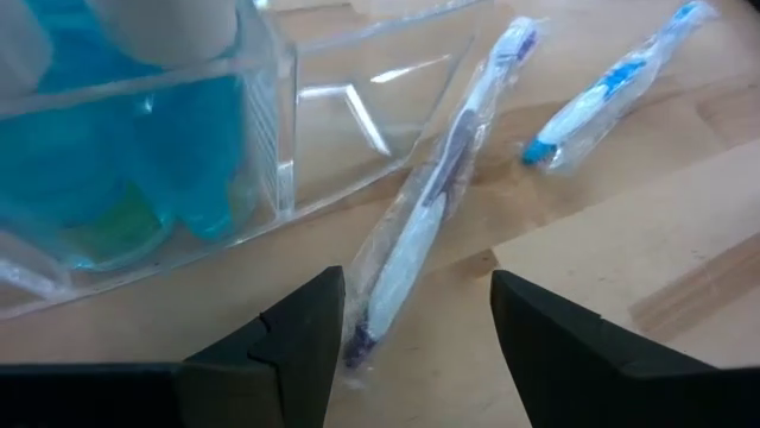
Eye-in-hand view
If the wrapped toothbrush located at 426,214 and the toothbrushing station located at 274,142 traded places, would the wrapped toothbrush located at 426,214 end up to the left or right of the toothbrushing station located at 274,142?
left
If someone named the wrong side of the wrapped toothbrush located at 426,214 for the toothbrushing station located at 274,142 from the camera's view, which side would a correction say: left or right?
left
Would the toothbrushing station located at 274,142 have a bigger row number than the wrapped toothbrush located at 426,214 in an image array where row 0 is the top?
no
